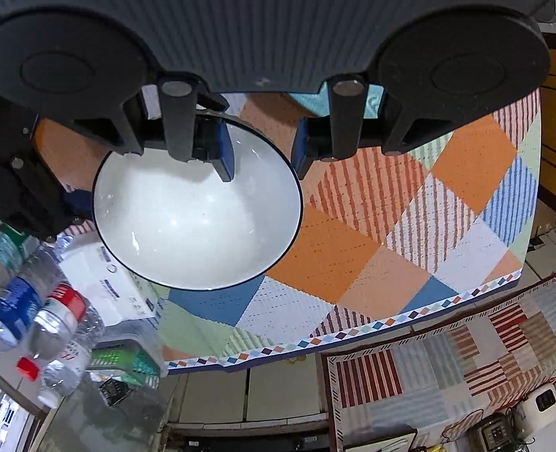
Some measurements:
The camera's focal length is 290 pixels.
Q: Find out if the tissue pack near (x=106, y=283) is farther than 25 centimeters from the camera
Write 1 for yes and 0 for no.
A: 1
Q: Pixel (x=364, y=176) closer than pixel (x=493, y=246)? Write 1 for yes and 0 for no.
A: 1
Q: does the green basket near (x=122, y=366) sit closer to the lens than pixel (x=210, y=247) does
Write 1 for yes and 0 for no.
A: 0
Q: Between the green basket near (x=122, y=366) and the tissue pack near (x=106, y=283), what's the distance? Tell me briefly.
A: 13.2 centimeters
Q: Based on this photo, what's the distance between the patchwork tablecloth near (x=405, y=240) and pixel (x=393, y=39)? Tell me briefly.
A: About 38.3 centimeters, straight-line.
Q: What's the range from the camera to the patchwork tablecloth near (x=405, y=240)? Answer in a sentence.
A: The patchwork tablecloth near (x=405, y=240) sits about 38.9 centimeters away.
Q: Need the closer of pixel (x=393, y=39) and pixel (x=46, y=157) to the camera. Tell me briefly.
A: pixel (x=393, y=39)
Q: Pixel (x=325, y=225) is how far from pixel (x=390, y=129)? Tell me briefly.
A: Just about 29.5 centimeters.
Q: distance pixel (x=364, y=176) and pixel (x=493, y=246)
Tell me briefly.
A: About 28.2 centimeters.
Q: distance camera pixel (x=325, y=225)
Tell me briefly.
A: Approximately 37.3 centimeters.
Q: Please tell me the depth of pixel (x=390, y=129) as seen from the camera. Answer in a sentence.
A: It's 8.0 centimeters away.
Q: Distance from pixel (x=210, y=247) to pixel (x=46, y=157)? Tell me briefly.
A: Close to 31.3 centimeters.
